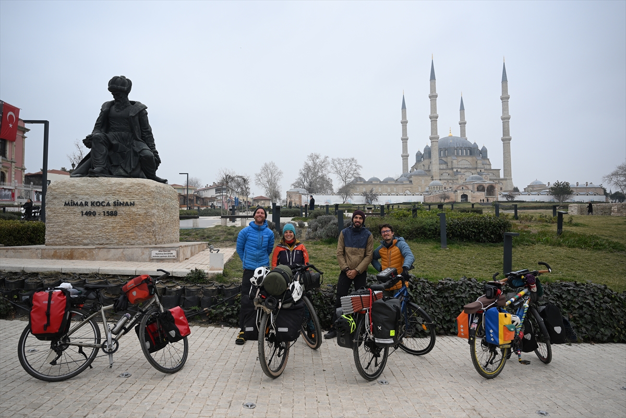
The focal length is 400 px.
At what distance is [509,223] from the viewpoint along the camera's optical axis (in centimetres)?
1276

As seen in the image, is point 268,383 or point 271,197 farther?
point 271,197

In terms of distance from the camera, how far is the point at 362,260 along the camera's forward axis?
15.0ft

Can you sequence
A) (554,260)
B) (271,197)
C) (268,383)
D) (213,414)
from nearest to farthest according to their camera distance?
1. (213,414)
2. (268,383)
3. (554,260)
4. (271,197)

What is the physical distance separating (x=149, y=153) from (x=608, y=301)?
8.49m

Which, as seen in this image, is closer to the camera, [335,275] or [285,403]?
[285,403]

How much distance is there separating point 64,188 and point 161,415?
6452 mm

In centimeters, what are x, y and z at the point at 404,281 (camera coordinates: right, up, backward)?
(101, -81, -439)

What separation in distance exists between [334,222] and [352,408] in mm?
11389

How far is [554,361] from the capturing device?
14.4 ft

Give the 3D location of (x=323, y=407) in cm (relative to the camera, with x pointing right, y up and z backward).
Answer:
(8, -156, -312)

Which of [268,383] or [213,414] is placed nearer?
[213,414]

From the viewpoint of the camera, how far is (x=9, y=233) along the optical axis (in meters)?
9.33

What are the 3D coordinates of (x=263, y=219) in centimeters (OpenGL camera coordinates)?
(-60, -13, -486)

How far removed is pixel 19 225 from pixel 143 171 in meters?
3.59

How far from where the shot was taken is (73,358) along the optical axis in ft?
12.0

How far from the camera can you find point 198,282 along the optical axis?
6387 millimetres

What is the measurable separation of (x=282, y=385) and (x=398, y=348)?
1.77m

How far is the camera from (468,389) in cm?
354

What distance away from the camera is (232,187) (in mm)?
59438

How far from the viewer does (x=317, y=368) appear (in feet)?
13.1

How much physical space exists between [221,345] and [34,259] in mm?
5213

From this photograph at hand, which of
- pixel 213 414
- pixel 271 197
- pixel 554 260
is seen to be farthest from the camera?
pixel 271 197
